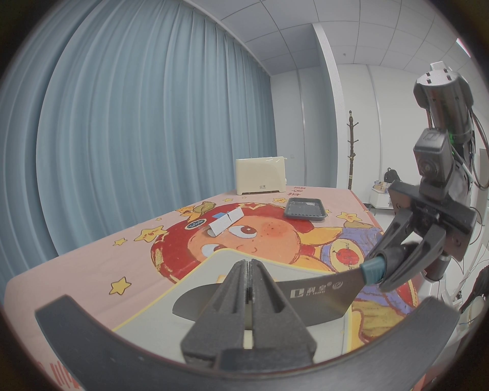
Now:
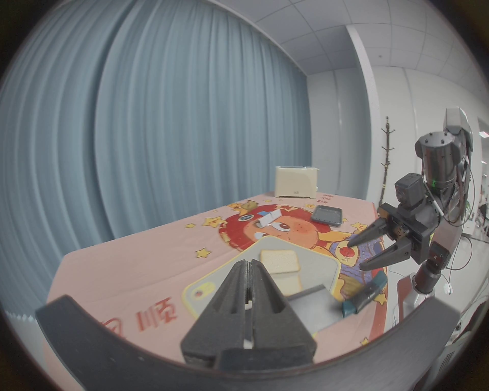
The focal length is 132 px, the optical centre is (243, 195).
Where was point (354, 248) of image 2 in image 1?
[356, 249]
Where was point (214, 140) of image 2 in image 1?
[166, 137]
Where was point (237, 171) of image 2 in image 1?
[196, 172]
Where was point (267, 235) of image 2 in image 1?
[221, 248]
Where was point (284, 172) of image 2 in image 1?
[246, 164]
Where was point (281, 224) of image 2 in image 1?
[244, 228]
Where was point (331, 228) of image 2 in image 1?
[314, 225]
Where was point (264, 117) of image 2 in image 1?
[225, 114]
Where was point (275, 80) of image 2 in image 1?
[237, 77]
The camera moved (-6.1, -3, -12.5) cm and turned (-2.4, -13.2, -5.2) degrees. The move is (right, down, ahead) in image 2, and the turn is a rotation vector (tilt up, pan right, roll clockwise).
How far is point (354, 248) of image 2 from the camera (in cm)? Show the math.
Match in image 1: (356, 249)
Lens distortion: too large to triangulate
Estimated depth ≈ 24.9 cm
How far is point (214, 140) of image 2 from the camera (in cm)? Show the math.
Match in image 1: (166, 137)
Lens distortion: too large to triangulate
Estimated depth ≈ 97.9 cm
